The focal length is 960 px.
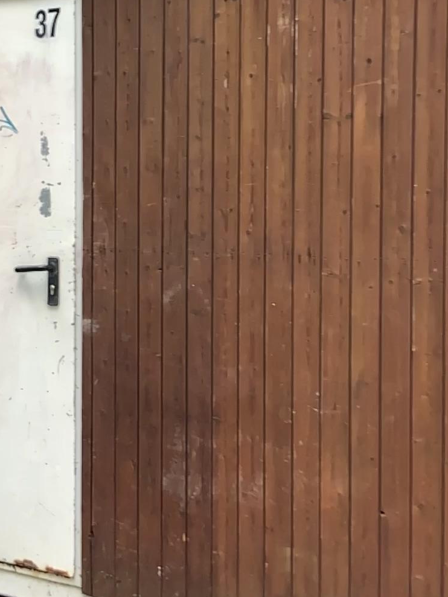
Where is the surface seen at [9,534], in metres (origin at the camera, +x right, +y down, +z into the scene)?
(-0.75, 0.82, 3.41)

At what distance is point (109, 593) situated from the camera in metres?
3.26

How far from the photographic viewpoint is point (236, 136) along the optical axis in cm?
288

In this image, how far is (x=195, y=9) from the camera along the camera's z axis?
2898 mm

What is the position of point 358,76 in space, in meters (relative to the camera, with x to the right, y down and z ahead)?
(0.38, -0.63, 2.70)

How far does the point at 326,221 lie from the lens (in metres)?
2.79

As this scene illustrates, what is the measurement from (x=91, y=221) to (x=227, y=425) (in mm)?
787

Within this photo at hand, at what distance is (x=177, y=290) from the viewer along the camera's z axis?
3018mm

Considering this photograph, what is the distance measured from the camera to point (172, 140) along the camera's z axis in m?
2.97

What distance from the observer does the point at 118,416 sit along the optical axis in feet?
10.4

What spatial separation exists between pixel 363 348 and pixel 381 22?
3.01 ft

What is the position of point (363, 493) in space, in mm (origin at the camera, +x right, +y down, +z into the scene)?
(396, 555, 2825)

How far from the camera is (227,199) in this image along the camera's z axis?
9.56ft

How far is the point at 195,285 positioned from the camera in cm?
299
